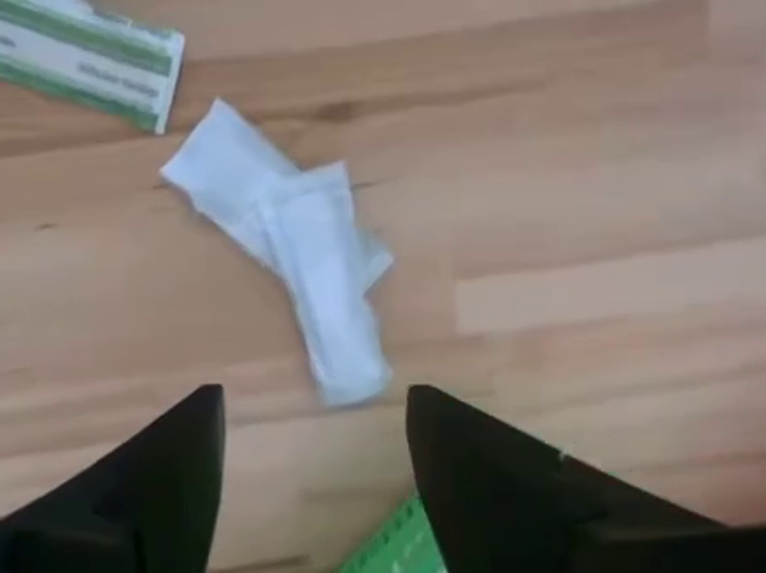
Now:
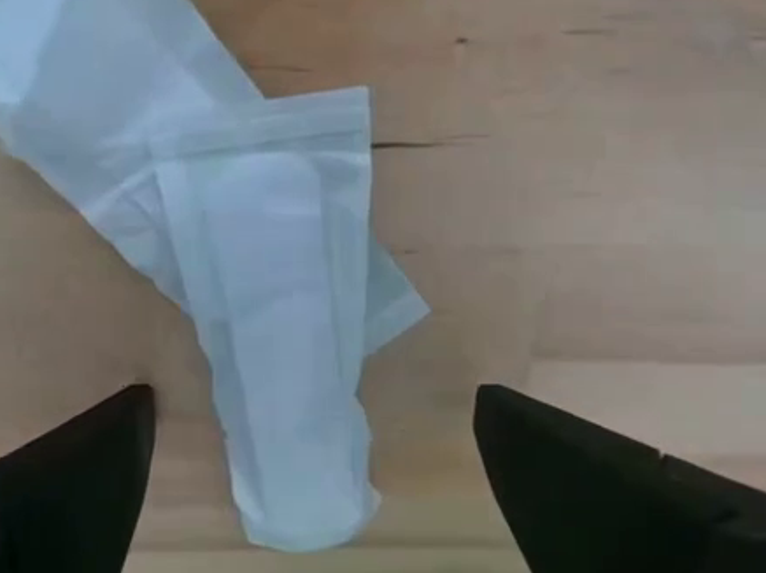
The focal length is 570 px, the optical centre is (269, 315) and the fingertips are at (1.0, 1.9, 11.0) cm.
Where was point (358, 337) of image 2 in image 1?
[363, 275]
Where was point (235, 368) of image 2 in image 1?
[307, 294]
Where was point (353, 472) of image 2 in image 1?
[372, 344]
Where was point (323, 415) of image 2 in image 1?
[351, 312]
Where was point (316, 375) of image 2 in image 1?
[343, 286]
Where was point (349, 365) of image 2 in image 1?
[360, 286]
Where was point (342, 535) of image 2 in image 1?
[374, 386]
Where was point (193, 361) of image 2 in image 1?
[284, 298]
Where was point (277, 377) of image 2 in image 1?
[325, 289]
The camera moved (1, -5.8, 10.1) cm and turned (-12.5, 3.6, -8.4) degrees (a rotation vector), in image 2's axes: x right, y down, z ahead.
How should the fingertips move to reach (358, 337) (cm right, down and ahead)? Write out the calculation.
In image 1: (363, 275)
Lens distortion: small
Without the rotation = (363, 275) rotated by (12.5, -3.6, 8.4) degrees = (344, 160)
Disparity in y = 160 - 337 = -177 px
Pixels from centre = 160 - 315 = -155 px
Depth = (focal length × move down - pixels from centre × move ahead) / disparity = (570 × (-5.8) - (-155) × 10.1) / (-177) = (-3306 - (-1565.5)) / (-177) = -1740.5 / (-177) = 9.8 cm
Right of the camera = (x - centre x) × depth / focal length = (358 - 269) × 9.8 / 570 = 1.5 cm
Down from the camera = (y - centre y) × depth / focal length = (337 - 315) × 9.8 / 570 = 0.4 cm
Offset = (right, down, depth) - fingertips = (1.5, 0.4, 9.8) - (1.0, 1.9, 11.0) = (0.5, -1.5, -1.2) cm
Would closing now pinch that exact spot? no
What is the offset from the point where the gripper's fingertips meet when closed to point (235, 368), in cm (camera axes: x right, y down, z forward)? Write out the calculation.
In image 1: (307, 294)
Lens distortion: small
Without the rotation = (307, 294) rotated by (12.5, -3.6, 8.4) degrees = (284, 170)
Disparity in y = 170 - 368 = -198 px
Pixels from centre = 170 - 315 = -145 px
Depth = (focal length × move down - pixels from centre × move ahead) / disparity = (570 × (-5.8) - (-145) × 10.1) / (-198) = (-3306 - (-1464.5)) / (-198) = -1841.5 / (-198) = 9.3 cm
Right of the camera = (x - centre x) × depth / focal length = (235 - 269) × 9.3 / 570 = -0.6 cm
Down from the camera = (y - centre y) × depth / focal length = (368 - 315) × 9.3 / 570 = 0.9 cm
Offset = (right, down, depth) - fingertips = (-0.6, 0.9, 9.3) - (1.0, 1.9, 11.0) = (-1.6, -1.0, -1.7) cm
Would closing now pinch that exact spot? maybe
